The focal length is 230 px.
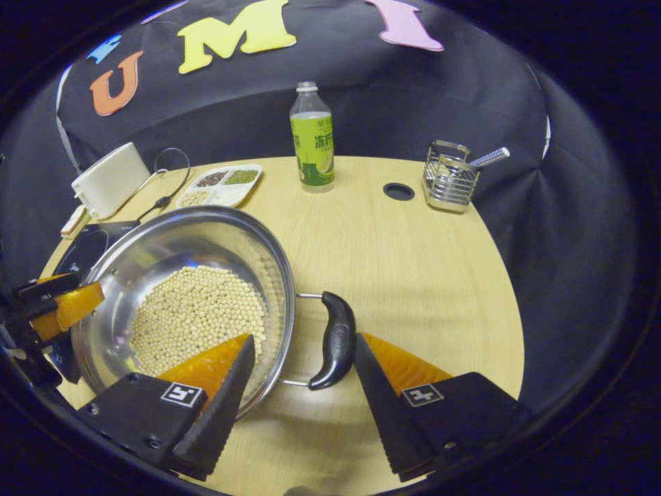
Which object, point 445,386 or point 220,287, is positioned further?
point 220,287

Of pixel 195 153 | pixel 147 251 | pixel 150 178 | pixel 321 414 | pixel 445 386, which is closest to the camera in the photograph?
pixel 445 386

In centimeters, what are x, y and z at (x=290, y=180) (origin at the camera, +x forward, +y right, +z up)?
(40.7, -7.5, 14.9)

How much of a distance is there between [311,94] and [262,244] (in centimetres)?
25.7

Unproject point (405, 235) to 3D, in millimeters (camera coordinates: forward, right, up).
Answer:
(298, 106, 19)

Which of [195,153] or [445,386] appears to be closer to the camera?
[445,386]

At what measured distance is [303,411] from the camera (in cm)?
14.6

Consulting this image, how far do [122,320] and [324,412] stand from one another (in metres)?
0.27

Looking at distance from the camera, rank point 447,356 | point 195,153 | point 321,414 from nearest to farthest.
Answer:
point 321,414 → point 447,356 → point 195,153

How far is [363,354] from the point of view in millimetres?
124

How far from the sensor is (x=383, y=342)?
0.414 ft

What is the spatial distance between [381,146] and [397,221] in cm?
35.6

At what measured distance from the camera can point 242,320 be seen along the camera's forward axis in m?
0.20

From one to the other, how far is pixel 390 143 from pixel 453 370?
1.940 feet

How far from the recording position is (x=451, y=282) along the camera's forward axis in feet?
0.80

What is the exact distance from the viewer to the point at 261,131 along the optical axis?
517 mm

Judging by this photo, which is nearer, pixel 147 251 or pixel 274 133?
pixel 147 251

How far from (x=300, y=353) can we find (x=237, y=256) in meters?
0.14

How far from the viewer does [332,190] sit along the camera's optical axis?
380 millimetres

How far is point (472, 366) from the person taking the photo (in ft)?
0.55

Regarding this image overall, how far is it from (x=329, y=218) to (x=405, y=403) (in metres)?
0.29

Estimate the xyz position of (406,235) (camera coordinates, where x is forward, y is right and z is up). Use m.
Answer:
(0.299, 0.108, 0.021)

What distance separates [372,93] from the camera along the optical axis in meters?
0.42
